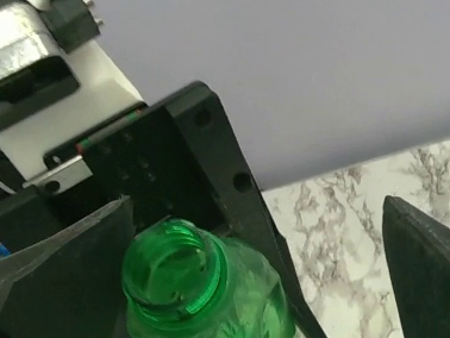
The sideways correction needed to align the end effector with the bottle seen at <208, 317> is 1.3 centimetres to the left.
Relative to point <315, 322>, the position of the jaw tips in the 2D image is higher.
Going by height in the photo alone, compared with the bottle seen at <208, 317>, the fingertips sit higher.
